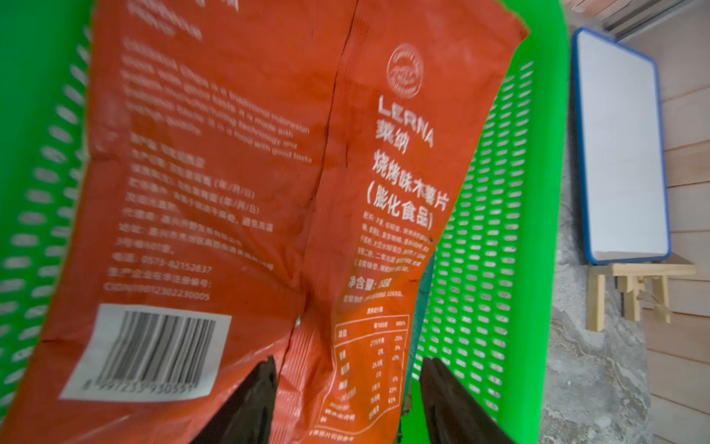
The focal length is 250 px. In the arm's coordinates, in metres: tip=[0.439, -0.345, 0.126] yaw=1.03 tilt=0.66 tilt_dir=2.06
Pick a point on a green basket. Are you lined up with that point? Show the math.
Green basket: pixel (486, 319)
Spot straight below the gripper: (332, 345)
Gap right in the picture ~ 0.108 m
Gap up in the picture ~ -0.002 m
Picture right, in the arm's axes = (cos(yaw), sin(yaw)) = (cos(1.03), sin(1.03)) = (0.515, 0.857)
Picture up, in the arm's axes = (-sin(yaw), cos(yaw)) = (-0.857, 0.515)
Move = gap right * picture right + gap up * picture up = 0.108 * (0.515, 0.857) + (-0.002) * (-0.857, 0.515) = (0.057, 0.092) m
New position = tip + move = (0.439, -0.345) + (0.057, 0.092) = (0.496, -0.253) m
Length of the move = sqrt(0.057**2 + 0.092**2) = 0.108 m
Lined up (within 0.02 m)? 0.108 >= 0.02, so no
